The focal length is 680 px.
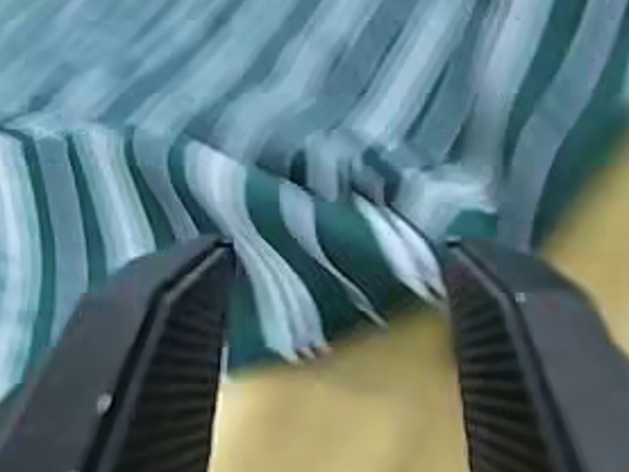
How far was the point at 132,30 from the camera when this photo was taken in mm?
248

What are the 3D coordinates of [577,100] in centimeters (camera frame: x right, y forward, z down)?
(5.7, 14.6, -2.9)

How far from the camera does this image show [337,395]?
0.465ft

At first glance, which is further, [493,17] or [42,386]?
[493,17]

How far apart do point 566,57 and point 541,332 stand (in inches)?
4.08

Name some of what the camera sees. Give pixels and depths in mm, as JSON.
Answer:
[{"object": "shirt", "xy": [432, 17], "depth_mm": 185}]

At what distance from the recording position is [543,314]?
70 mm

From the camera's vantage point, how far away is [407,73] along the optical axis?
174 mm

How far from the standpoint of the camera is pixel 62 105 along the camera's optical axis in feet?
0.774

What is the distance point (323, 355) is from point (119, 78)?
0.482 feet

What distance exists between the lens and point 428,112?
16.1 centimetres

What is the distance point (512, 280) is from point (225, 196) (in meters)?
0.081

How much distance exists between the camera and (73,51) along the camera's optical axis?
0.267 m

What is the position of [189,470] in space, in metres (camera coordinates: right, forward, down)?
(-0.014, 0.078, 0.025)

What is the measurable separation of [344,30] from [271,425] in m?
0.116

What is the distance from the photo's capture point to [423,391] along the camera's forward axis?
0.135 metres

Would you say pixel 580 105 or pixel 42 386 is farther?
pixel 580 105

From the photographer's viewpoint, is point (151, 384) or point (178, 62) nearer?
point (151, 384)
